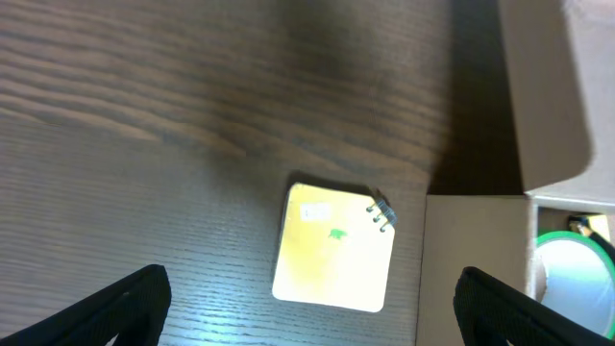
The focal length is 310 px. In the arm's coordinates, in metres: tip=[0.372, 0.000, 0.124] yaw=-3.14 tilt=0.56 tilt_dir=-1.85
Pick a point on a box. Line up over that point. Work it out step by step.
Box: at (558, 32)
Spot straight below the gripper: (276, 234)
Offset right in the picture ≈ 0.124 m
Offset up in the picture ≈ 0.107 m
Picture right, in the arm's axes = (cos(yaw), sin(yaw)) = (cos(-3.14), sin(-3.14)) = (-1.000, -0.002)
Picture up, in the arm's axes = (-sin(yaw), cos(yaw)) = (0.002, -1.000)
Move = offset right × picture right + offset up × picture up = 0.124 × (-1.000, -0.002) + 0.107 × (0.002, -1.000) = (-0.124, -0.107) m
New position = tip + move = (0.372, 0.000) + (-0.124, -0.107) = (0.248, -0.107) m
Length of the move = √((-0.124)² + (-0.107)²) = 0.164 m
Already lined up (within 0.02 m)? 0.164 ≥ 0.02, so no
